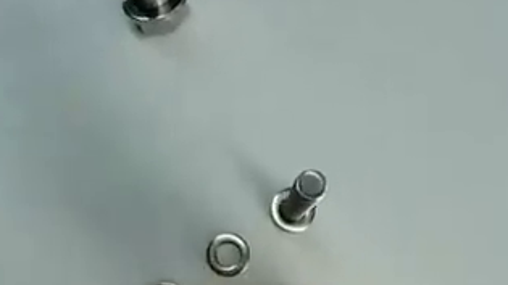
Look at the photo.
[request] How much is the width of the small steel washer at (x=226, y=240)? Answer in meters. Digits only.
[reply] 0.02
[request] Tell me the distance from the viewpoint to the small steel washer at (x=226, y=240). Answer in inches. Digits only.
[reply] 6
